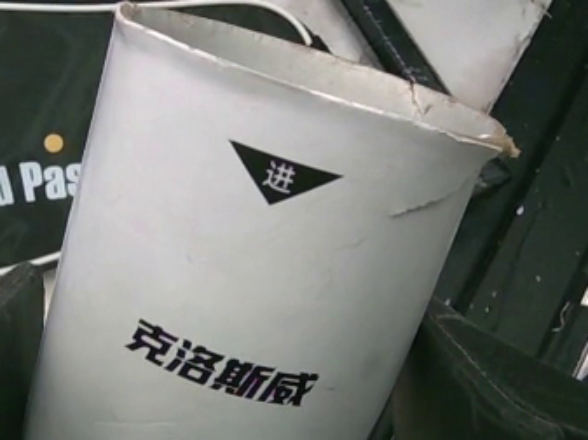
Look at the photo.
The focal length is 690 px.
Where along the depth axis is pixel (x=248, y=224), counting from the camera, in metres? Reply in plain English.
0.087 metres.
Tell me if pixel (x=67, y=285) is nearer to the camera than 0.2 metres.
Yes
How far into the scene is pixel (x=309, y=86), counting from the camera, in metres? Reply in plain English.
Close to 0.134 metres.
which one is more distant pixel (x=524, y=316) or pixel (x=236, y=355)
Reply in plain English.
I think pixel (x=524, y=316).
Estimate how far from the lens pixel (x=211, y=411) is. I need it in metres. Reply in plain English.
It's about 0.093 metres away.
How far does pixel (x=267, y=383) lie from the point of view of this shot, in metres? Reply in plain English.
The camera is 0.093 metres from pixel (x=267, y=383).
Using depth, how far is pixel (x=67, y=285) from pixel (x=267, y=383), in metres? Reply in plain English.
About 0.034 metres.
